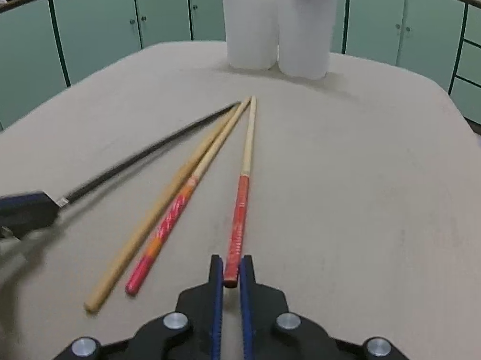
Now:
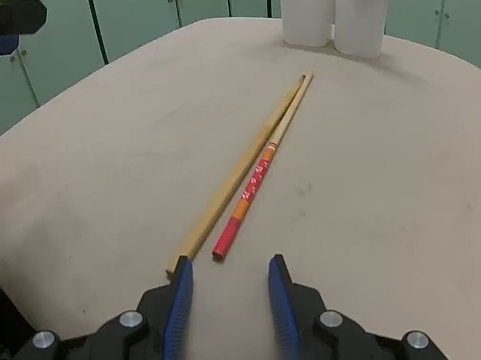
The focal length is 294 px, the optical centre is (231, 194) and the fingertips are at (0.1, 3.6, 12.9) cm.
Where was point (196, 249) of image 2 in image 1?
[112, 286]
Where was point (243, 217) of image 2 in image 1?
[156, 254]
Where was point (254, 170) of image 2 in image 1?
[171, 207]
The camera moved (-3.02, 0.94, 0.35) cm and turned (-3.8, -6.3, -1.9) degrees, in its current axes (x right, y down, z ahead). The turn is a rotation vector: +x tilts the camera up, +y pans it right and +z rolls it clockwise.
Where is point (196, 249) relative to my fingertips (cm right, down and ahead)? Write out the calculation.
In image 1: (112, 286)
Lens distortion: too large to triangulate
Depth by eye ≈ 14.0 cm
Right of the camera = (x - centre x) · depth / focal length = (196 - 231) · 14.0 / 294 = -1.7 cm
Down from the camera = (y - centre y) · depth / focal length = (249 - 194) · 14.0 / 294 = 2.6 cm
Offset = (right, down, depth) - fingertips = (-1.7, 2.6, 14.0) - (0.1, 3.6, 12.9) = (-1.8, -1.0, 1.1) cm
Would the fingertips close on that exact spot? maybe
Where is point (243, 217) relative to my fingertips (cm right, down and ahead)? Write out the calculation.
In image 1: (156, 254)
Lens distortion: small
With the camera's turn undone = (156, 254) rotated by (3.8, 6.3, 1.9) degrees = (189, 231)
Shift in x = 189 - 243 = -54 px
Pixels from centre = 189 - 231 = -42 px
Depth = (focal length · move right - pixels from centre · move ahead) / shift = (294 · (-3.02) - (-42) · 0.35) / (-54) = (-887.88 - (-14.7)) / (-54) = -873.18 / (-54) = 16.2 cm
Right of the camera = (x - centre x) · depth / focal length = (243 - 231) · 16.2 / 294 = 0.7 cm
Down from the camera = (y - centre y) · depth / focal length = (217 - 194) · 16.2 / 294 = 1.3 cm
Offset = (right, down, depth) - fingertips = (0.7, 1.3, 16.2) - (0.1, 3.6, 12.9) = (0.6, -2.3, 3.3) cm
Would the fingertips close on that exact spot? no
